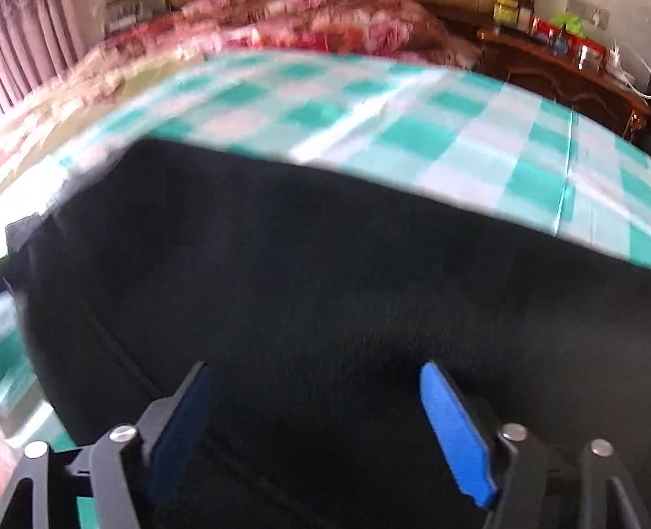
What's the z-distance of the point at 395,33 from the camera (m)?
approx. 0.737 m
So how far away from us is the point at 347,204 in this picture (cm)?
approx. 17.2 cm
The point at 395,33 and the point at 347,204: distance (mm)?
approx. 845 mm
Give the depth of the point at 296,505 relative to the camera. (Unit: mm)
approx. 94 mm
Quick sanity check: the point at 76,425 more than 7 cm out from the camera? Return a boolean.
true
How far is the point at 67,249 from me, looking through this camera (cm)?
approx. 16.1 cm
